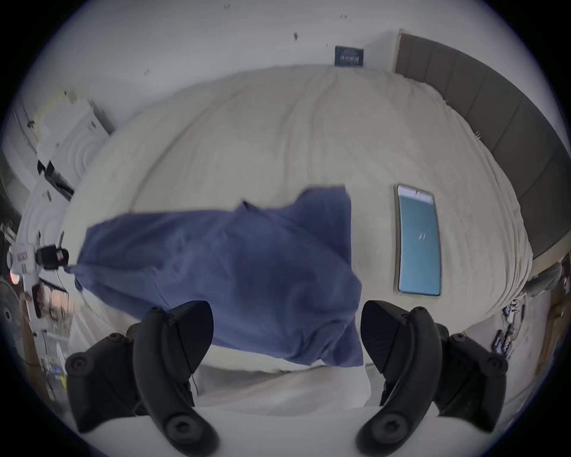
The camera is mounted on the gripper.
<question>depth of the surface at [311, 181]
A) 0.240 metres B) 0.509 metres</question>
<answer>A</answer>
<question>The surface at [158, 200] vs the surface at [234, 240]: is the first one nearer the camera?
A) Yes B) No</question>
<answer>B</answer>
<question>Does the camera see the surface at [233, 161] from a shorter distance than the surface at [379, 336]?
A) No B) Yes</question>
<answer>A</answer>
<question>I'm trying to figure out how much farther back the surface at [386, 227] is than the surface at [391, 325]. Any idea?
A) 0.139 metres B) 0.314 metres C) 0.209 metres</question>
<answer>A</answer>
